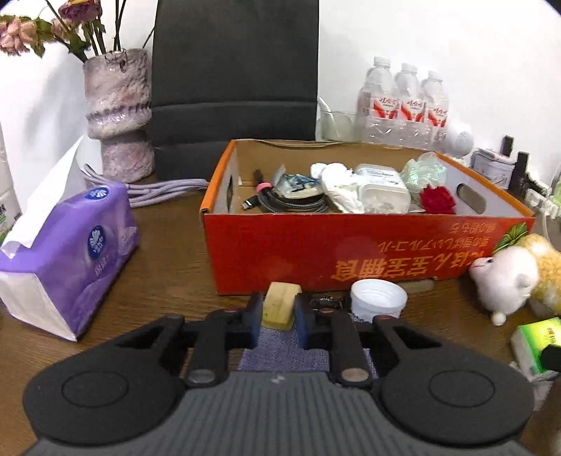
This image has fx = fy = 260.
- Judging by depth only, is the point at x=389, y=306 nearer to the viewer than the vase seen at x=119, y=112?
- Yes.
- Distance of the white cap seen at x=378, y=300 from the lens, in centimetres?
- Roughly 16.5 cm.
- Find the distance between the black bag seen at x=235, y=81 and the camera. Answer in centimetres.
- 33.2 cm.
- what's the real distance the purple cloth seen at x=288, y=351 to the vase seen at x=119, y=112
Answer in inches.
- I get 16.6 in.
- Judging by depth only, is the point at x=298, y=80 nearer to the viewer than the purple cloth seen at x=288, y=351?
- No.
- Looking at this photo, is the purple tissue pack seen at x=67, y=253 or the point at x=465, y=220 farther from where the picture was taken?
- That's the point at x=465, y=220.
